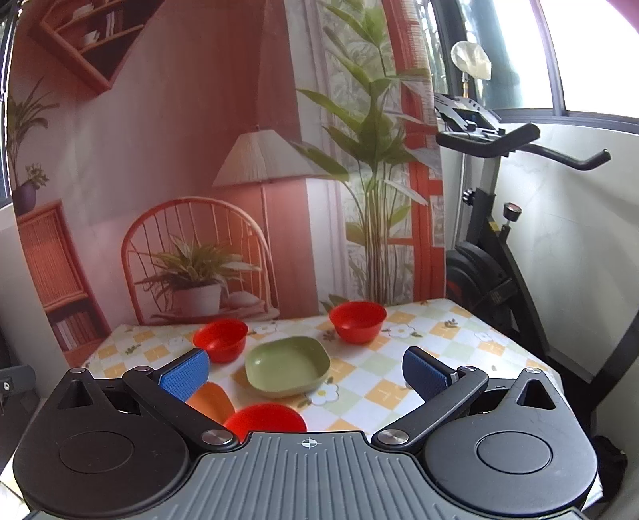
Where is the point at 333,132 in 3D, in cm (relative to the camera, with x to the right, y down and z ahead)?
(7.1, -36.5, 68.1)

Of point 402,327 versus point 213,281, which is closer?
point 402,327

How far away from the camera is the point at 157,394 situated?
0.07m

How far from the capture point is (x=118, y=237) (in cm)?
67.5

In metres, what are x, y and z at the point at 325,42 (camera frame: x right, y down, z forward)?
(0.051, -0.598, 0.580)

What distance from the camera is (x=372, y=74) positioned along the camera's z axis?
0.63 meters

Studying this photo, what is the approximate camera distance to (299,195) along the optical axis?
0.73 meters

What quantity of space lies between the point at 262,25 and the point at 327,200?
0.50 m

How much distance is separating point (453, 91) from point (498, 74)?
0.813ft

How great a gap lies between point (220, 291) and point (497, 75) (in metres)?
1.43

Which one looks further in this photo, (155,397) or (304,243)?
(304,243)

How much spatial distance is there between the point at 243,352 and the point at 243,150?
0.46m

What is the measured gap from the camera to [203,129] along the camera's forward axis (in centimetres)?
61.8

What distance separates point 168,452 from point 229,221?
718 mm

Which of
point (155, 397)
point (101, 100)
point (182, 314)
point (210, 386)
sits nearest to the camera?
point (155, 397)

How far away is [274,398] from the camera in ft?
1.56

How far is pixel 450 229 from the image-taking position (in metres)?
1.10

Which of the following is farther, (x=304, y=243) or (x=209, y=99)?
(x=304, y=243)

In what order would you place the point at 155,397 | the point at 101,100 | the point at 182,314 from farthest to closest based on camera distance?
the point at 182,314, the point at 101,100, the point at 155,397

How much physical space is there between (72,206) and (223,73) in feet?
1.72

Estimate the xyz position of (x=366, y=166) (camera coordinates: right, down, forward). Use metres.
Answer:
(0.159, -0.292, 0.725)

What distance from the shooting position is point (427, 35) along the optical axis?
1023 mm

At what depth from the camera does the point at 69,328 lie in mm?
723
